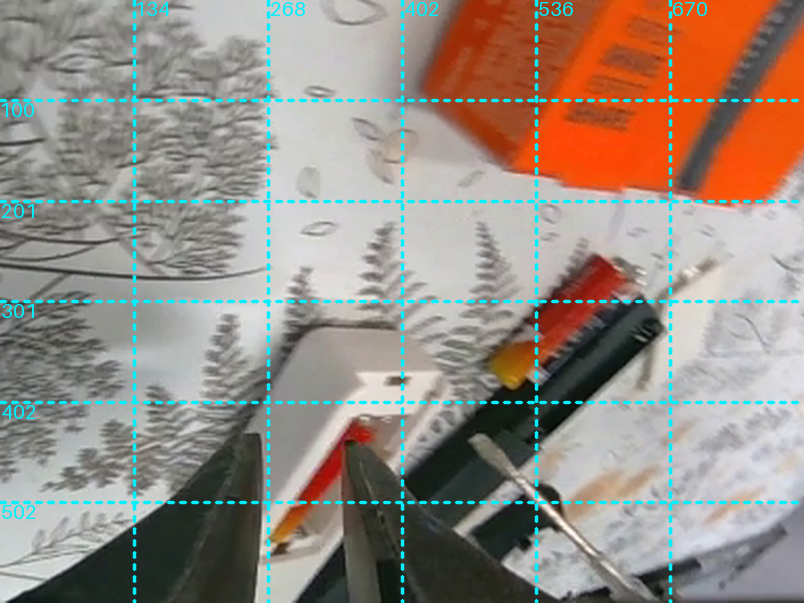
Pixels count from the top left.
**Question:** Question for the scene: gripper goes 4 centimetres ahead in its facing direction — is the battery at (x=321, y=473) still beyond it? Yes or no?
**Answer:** no

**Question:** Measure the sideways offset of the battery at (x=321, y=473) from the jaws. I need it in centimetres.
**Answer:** 0.4 centimetres to the right

